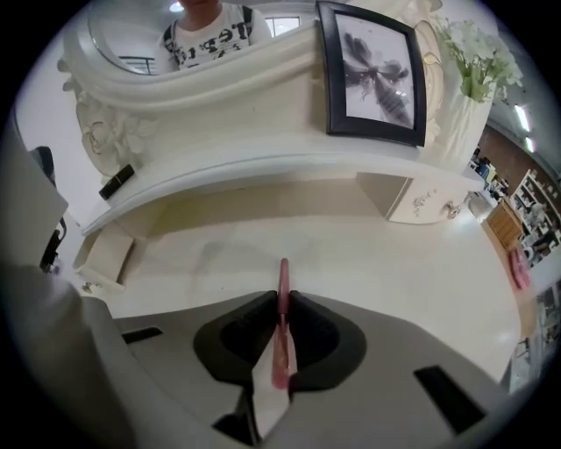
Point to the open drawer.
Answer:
(102, 255)

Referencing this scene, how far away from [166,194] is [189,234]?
0.102 metres

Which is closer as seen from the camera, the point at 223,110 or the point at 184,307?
the point at 184,307

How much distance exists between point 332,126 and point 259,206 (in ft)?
0.459

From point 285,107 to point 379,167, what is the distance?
0.497 feet

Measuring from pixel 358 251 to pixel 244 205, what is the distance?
0.170 meters

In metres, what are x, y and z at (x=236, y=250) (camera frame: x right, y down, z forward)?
(-0.057, 0.031, 0.158)

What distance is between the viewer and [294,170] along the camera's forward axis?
0.090 metres

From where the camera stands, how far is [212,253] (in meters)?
0.158

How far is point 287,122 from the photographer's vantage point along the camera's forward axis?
16.5 cm

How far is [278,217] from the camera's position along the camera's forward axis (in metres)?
0.181

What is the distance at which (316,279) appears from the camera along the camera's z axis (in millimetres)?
128

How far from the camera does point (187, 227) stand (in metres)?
0.187

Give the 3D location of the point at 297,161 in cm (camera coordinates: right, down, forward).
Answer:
(1.1, -4.5, 8.7)

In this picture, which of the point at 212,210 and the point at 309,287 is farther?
the point at 212,210

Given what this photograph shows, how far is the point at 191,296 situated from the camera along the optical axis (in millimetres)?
126

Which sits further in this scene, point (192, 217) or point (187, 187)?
point (192, 217)

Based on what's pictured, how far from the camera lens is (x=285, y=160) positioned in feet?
0.286
